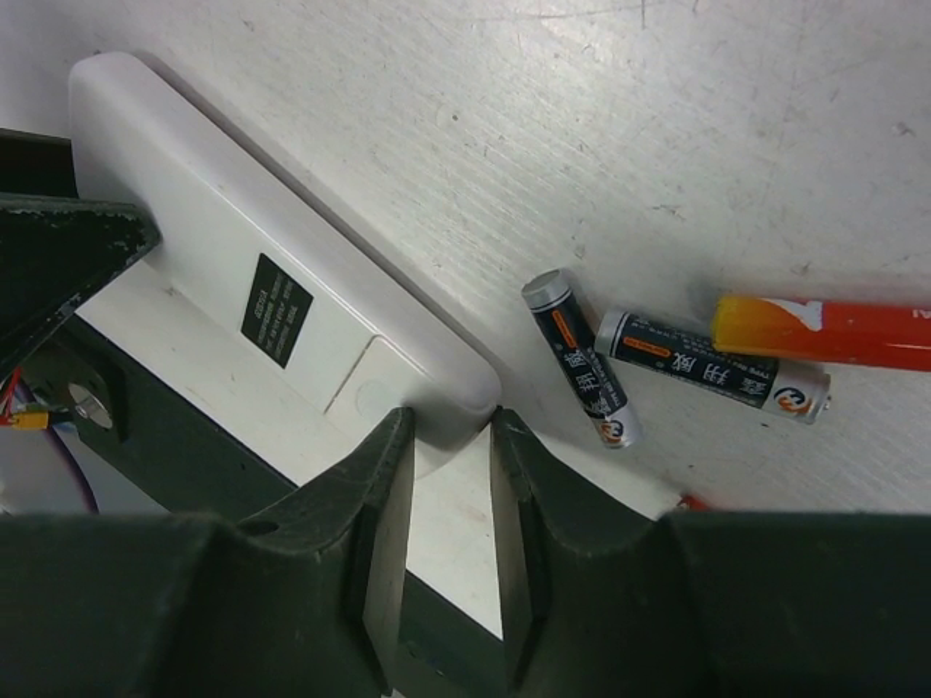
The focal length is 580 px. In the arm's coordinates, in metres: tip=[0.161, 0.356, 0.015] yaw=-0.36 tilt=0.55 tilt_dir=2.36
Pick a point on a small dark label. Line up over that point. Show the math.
Small dark label: at (274, 309)
Going straight down, the gripper lands at: (451, 419)
Gap right in the picture ≈ -0.048 m
Gap up in the picture ≈ 0.023 m
Picture right, in the arm's axes = (cos(yaw), sin(yaw)) = (cos(-0.36), sin(-0.36)) = (0.936, -0.352)
Picture up, in the arm's axes = (-sin(yaw), cos(yaw)) = (0.352, 0.936)
Move = gap right × picture right + gap up × picture up = -0.048 × (0.936, -0.352) + 0.023 × (0.352, 0.936) = (-0.037, 0.038) m
New position = tip + move = (0.161, 0.356) + (-0.037, 0.038) = (0.124, 0.394) m
Length of the move = √((-0.037)² + 0.038²) = 0.053 m
Lined up to begin with (within 0.02 m)? 0.053 ≥ 0.02, so no
